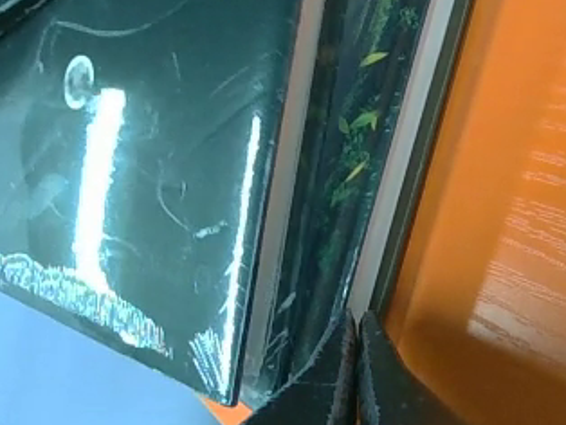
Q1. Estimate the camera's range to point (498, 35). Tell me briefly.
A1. The distance between the lens and point (498, 35) is 0.140m.

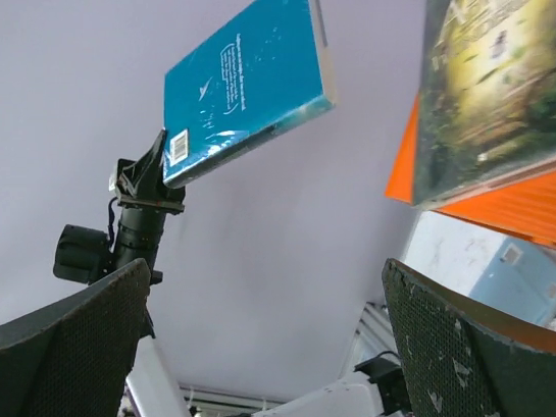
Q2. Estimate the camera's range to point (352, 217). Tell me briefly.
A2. The distance between the lens and point (352, 217) is 0.914m.

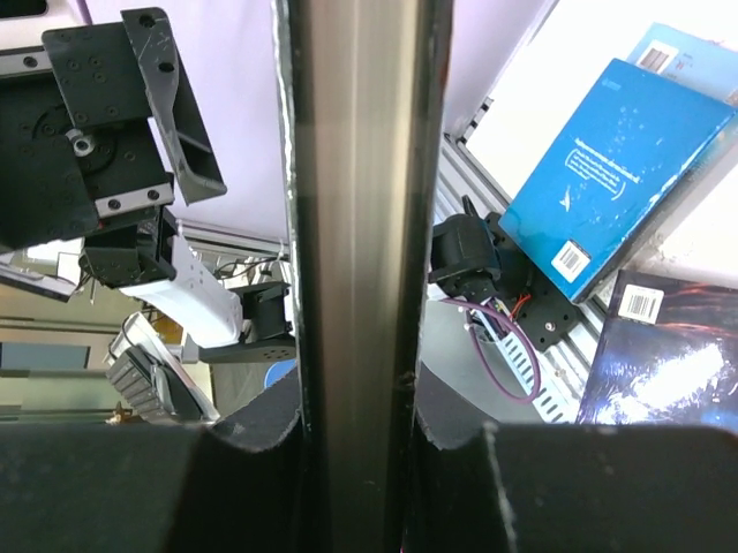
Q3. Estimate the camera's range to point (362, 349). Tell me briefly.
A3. The distance between the lens and point (362, 349) is 0.065m.

